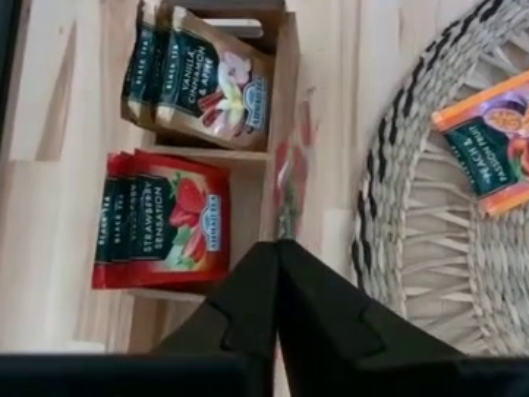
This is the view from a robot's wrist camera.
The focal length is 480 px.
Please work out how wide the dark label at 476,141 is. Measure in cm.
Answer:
About 2.6 centimeters.
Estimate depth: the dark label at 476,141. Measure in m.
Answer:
About 0.270 meters.
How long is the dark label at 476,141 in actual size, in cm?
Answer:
About 4.2 centimeters.
